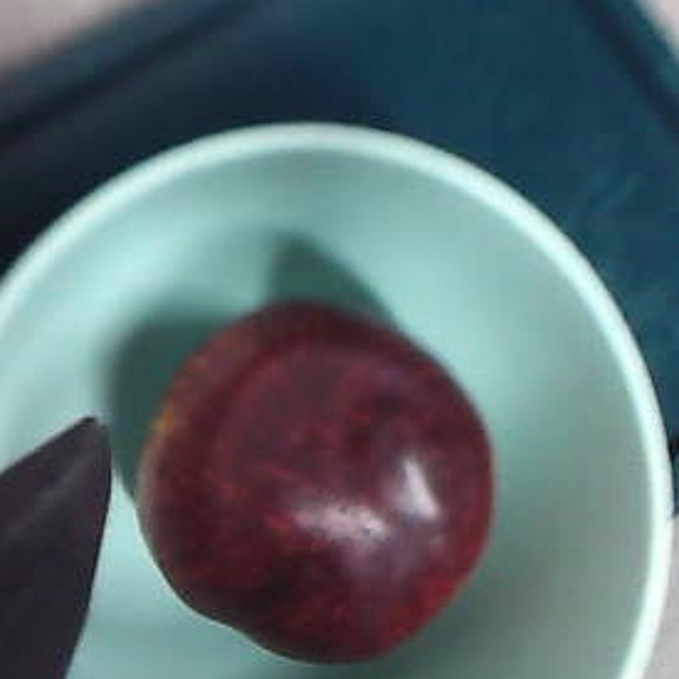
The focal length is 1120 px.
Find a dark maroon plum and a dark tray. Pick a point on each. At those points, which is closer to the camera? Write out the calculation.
Dark maroon plum: pixel (317, 470), depth ≈ 17.9 cm
Dark tray: pixel (443, 11), depth ≈ 28.0 cm
Depths: 17.9 < 28.0
Closer: dark maroon plum
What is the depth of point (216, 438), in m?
0.184
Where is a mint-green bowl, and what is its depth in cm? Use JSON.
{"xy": [228, 223], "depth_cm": 23.0}
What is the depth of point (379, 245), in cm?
23.6
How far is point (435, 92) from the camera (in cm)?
27.4
